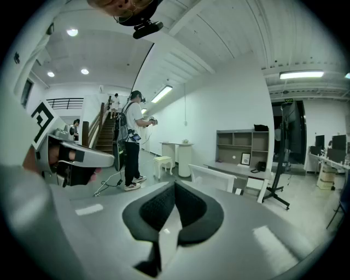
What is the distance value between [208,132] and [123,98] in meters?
5.846

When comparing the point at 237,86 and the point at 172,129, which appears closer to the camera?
the point at 237,86

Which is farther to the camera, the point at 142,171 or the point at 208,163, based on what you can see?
the point at 142,171

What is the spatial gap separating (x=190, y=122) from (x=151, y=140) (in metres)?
2.911

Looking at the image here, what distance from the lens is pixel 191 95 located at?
213.9cm

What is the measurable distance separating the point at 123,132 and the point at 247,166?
2.051m

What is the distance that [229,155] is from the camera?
54.46 inches

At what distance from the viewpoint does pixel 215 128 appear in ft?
5.345

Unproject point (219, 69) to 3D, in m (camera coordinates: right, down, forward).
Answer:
(1.016, -1.619, 1.411)

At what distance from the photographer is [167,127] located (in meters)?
3.112

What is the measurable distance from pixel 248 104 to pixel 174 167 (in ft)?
7.553

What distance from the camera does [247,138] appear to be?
1.128 metres

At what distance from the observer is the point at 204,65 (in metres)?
1.365

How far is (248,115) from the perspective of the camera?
1094 millimetres

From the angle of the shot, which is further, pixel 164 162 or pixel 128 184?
pixel 164 162

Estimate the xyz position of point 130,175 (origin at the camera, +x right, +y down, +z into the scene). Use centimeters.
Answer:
(-75.3, 59.5, 125.8)

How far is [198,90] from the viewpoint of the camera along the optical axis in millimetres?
1934
